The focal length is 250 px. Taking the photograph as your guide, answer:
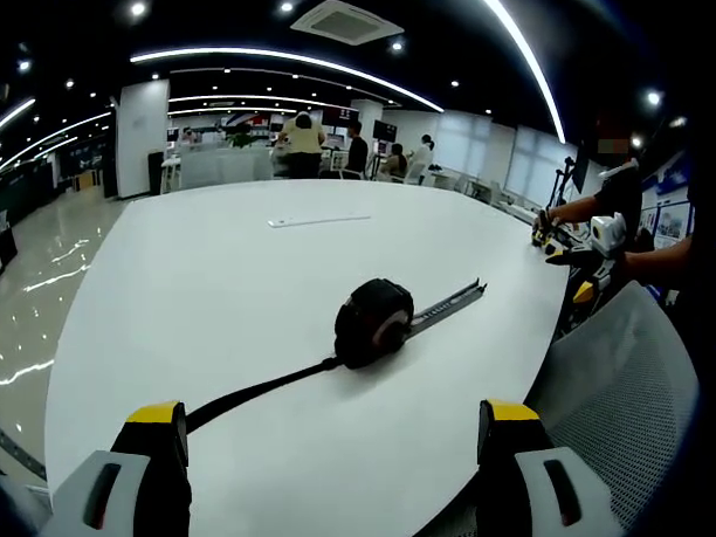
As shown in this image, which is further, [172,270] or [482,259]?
[482,259]

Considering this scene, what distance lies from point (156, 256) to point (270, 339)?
0.322m

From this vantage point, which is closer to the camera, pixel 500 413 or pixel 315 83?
pixel 500 413

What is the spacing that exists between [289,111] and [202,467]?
758.0cm

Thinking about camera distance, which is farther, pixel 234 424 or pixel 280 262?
pixel 280 262

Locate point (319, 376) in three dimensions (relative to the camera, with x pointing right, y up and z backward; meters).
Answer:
(-0.037, -0.106, -0.227)

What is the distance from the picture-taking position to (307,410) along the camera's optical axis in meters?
0.191

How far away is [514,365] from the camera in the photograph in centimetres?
26.4

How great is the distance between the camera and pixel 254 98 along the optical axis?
5424 mm

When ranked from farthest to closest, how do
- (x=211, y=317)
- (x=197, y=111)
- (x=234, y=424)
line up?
1. (x=197, y=111)
2. (x=211, y=317)
3. (x=234, y=424)

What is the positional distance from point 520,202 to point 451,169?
210.3cm

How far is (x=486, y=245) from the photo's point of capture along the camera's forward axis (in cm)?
65.3

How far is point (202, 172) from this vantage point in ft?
3.158

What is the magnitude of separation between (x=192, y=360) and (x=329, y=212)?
532mm

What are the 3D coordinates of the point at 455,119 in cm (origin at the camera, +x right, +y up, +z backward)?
(273.8, 415.4, -562.6)

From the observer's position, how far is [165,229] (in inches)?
18.25

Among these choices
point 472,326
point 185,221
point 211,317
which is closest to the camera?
point 211,317

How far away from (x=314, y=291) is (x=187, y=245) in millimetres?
298

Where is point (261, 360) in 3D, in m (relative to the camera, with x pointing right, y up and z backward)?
(-0.099, -0.094, -0.229)

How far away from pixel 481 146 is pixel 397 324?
270.30 inches

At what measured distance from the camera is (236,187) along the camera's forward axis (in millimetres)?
847

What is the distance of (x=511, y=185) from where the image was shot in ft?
16.596

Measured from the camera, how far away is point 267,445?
154mm
